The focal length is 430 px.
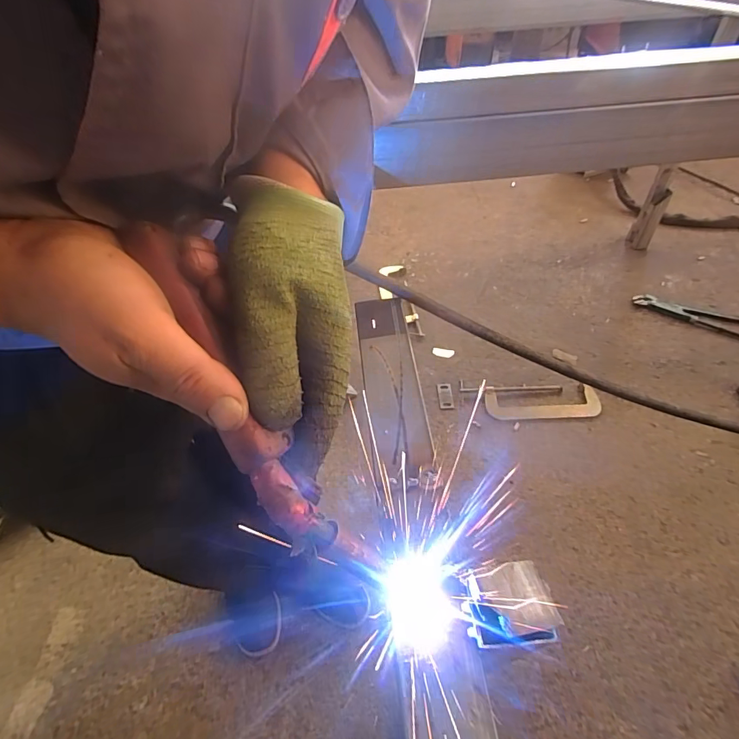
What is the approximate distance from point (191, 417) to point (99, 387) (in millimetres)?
97

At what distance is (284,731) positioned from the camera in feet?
2.71

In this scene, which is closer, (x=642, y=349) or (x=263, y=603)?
(x=263, y=603)

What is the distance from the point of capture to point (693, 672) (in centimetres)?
88.3

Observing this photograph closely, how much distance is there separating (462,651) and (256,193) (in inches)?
11.11

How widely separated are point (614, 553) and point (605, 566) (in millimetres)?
43

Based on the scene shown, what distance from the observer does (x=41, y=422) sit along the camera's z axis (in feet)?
1.27

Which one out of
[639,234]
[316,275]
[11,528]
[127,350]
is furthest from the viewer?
[639,234]

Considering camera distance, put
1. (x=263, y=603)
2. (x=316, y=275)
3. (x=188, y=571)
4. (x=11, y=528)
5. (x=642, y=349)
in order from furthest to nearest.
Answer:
(x=642, y=349), (x=11, y=528), (x=263, y=603), (x=188, y=571), (x=316, y=275)

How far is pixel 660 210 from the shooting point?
5.729 ft

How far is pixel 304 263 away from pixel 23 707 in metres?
1.19

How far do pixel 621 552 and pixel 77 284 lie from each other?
1.21 metres

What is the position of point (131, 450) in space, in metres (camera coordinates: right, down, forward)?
(-0.251, 0.085, 0.454)

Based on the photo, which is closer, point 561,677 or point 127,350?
point 127,350

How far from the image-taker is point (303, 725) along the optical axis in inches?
32.67

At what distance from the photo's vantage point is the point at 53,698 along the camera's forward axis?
87.4 centimetres

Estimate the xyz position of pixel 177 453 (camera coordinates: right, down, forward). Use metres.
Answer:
(-0.221, 0.097, 0.498)

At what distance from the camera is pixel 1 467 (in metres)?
0.38

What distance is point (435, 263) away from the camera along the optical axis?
5.857 feet

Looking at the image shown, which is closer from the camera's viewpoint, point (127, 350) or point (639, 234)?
point (127, 350)

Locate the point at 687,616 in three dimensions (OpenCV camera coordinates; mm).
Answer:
(694, 538, 940)

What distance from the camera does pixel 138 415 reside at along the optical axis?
0.45m

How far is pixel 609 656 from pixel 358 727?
0.53m
